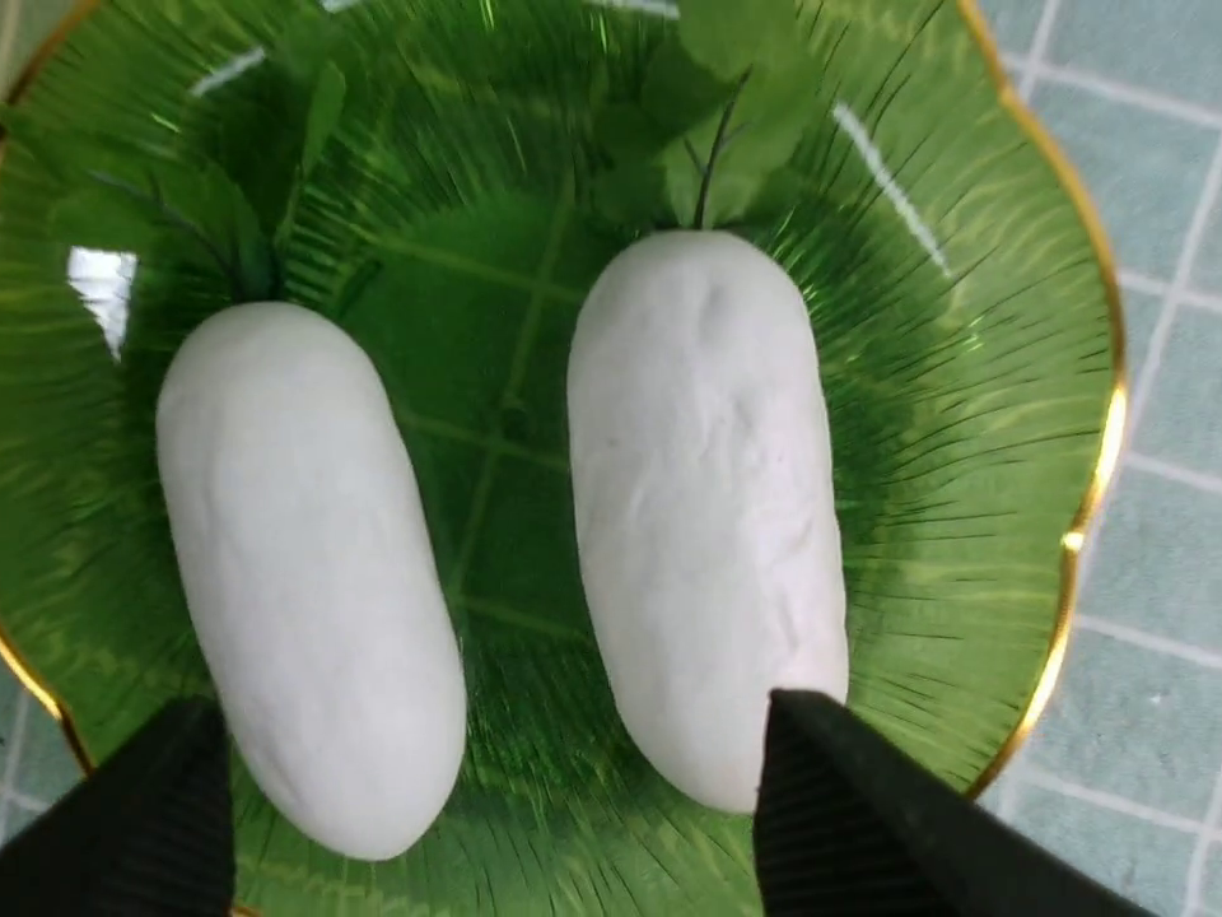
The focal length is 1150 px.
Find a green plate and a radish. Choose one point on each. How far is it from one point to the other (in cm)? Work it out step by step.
Green plate: at (938, 246), depth ≈ 26.0 cm
Radish: at (707, 520), depth ≈ 22.8 cm
Gap across the image ≈ 8.4 cm
Depth gap = 26.0 − 22.8 = 3.2 cm
Straight-line distance = √(gap across the image² + depth gap²) = √(8.4² + 3.2²) = 9.0 cm
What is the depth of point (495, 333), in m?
0.28
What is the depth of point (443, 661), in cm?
24.5
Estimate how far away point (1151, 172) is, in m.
0.27
